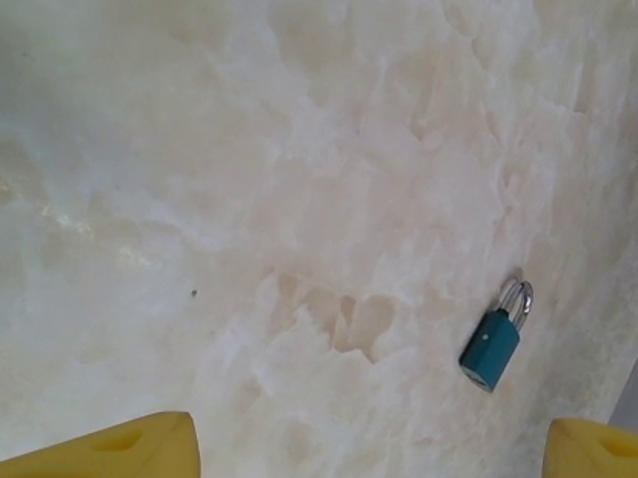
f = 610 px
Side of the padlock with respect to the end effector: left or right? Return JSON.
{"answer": "right"}

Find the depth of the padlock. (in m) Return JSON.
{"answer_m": 0.317}

